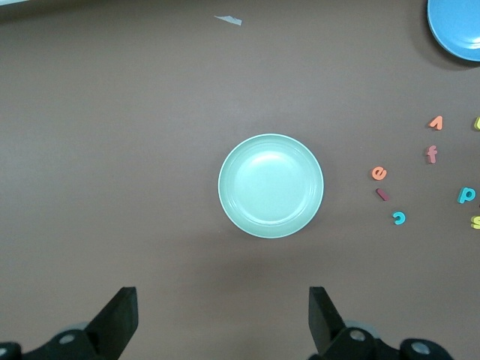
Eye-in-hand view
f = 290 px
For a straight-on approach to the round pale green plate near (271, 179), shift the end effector 65mm to the right and 34mm up.
